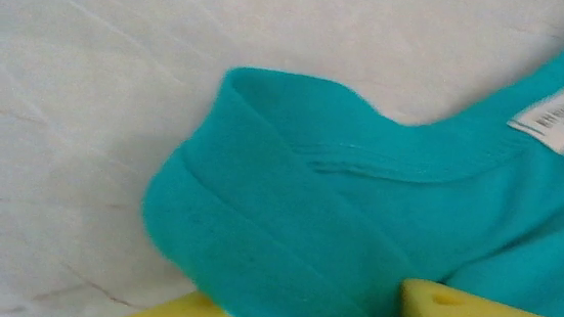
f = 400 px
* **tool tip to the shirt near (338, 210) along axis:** 8mm
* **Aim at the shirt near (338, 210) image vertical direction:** up
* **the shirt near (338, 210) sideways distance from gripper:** right: 3mm
